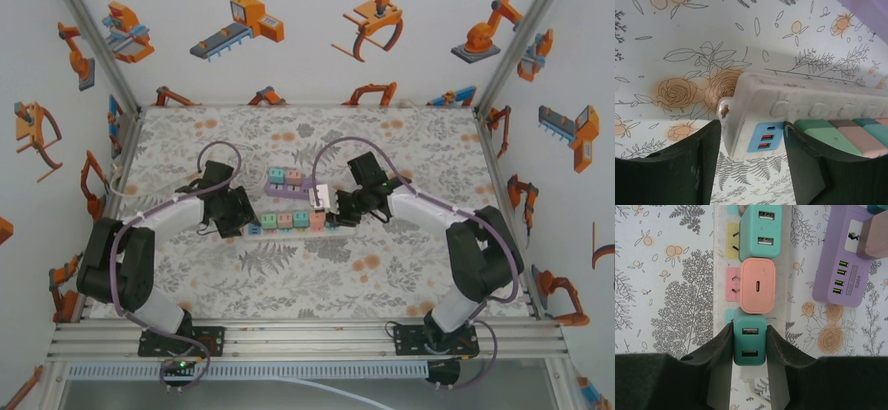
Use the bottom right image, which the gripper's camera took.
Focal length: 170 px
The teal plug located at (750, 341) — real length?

3.9 centimetres

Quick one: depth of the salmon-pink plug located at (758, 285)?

12.9 centimetres

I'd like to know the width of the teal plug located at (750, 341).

2.0 centimetres

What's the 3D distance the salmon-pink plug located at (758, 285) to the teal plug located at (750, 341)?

4.3 centimetres

